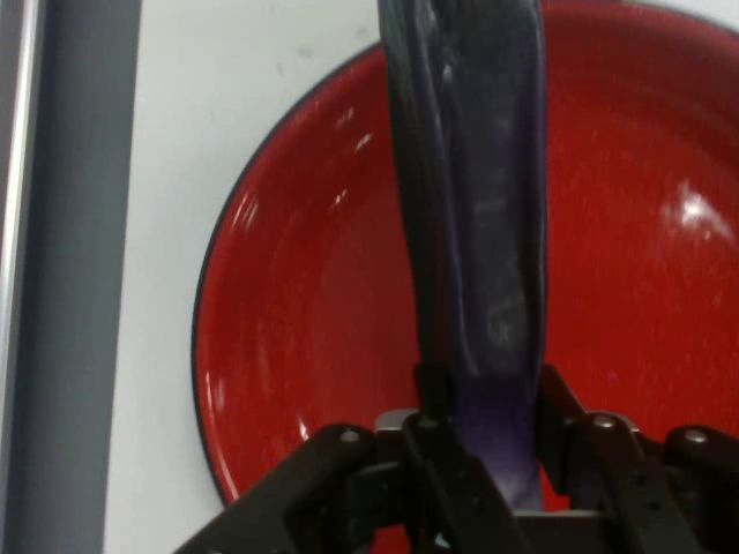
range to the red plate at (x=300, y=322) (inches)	10.9
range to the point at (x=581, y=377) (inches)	10.0
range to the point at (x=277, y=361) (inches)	10.8
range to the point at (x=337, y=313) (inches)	10.9
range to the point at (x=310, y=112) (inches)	10.3
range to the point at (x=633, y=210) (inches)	10.1
